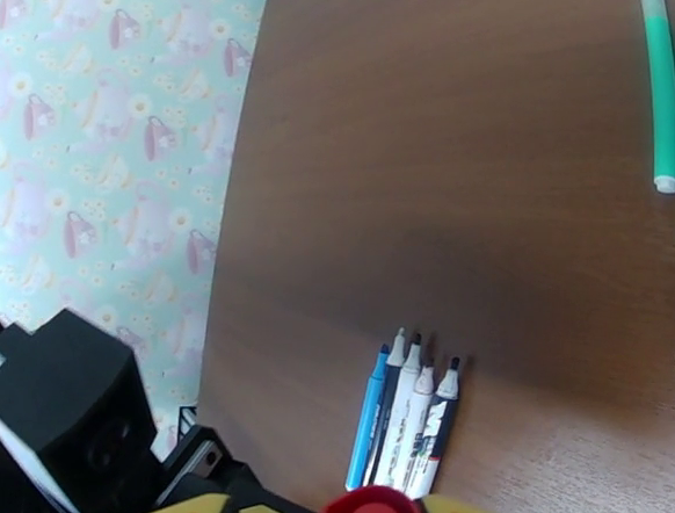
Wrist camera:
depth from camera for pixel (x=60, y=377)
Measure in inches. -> 4.3 in
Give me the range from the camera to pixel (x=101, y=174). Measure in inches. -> 25.5 in
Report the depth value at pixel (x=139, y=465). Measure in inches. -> 5.5 in
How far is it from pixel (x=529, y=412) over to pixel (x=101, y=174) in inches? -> 25.0 in
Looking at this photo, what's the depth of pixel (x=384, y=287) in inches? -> 15.0 in
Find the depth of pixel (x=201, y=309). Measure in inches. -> 29.6 in
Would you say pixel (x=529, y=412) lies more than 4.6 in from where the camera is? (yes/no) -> yes
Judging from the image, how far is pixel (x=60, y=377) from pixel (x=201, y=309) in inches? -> 26.0 in
